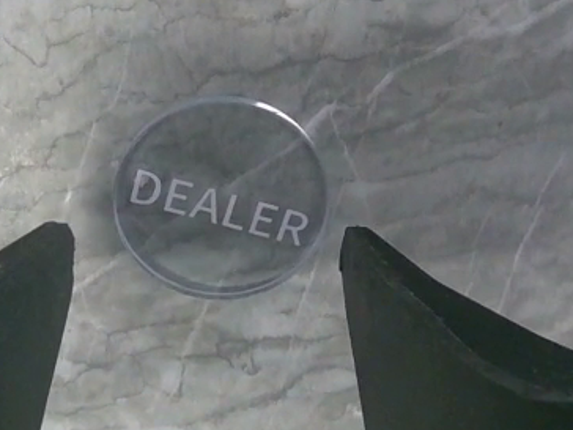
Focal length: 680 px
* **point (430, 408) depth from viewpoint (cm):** 8.5
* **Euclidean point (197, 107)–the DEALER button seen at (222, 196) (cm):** 2.3
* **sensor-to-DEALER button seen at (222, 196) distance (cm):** 16.2
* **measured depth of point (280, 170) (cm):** 16.1
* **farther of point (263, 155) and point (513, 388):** point (263, 155)
